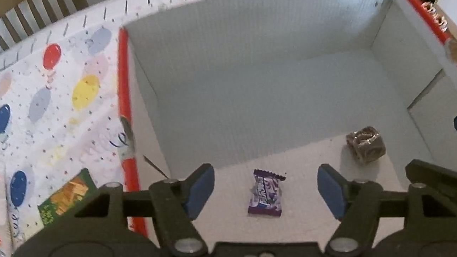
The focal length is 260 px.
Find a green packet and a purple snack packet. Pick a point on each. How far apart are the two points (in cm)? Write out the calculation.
Green packet: pixel (81, 185), depth ≈ 20.8 cm
Purple snack packet: pixel (266, 200), depth ≈ 21.7 cm
Difference across the image ≈ 18.6 cm
Depth difference = 21.7 - 20.8 = 0.9 cm
Distance = √(difference across the image² + depth difference²) = √(18.6² + 0.9²) = 18.6 cm
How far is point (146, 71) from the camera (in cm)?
23.3
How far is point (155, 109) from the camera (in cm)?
24.5
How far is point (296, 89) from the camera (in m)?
0.28
